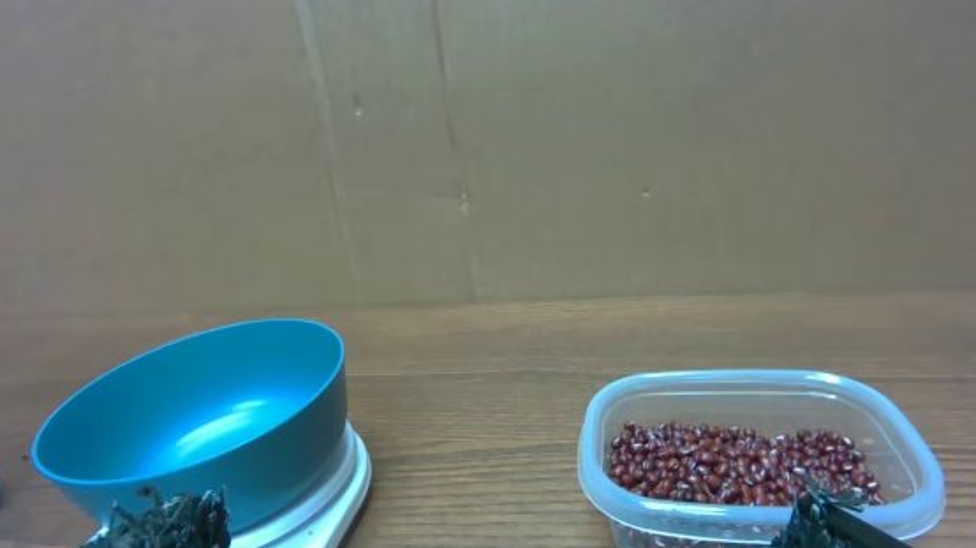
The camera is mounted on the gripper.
Q1. Which side should the blue bowl at x=215, y=414 be moved toward, right or left in this photo, to come in line with the gripper?
A1. right

Q2. Would advancing the gripper 62 cm along its pointing direction carry the fingertips beyond the point level with the blue bowl at x=215, y=414? (Y/N)
A2. Y

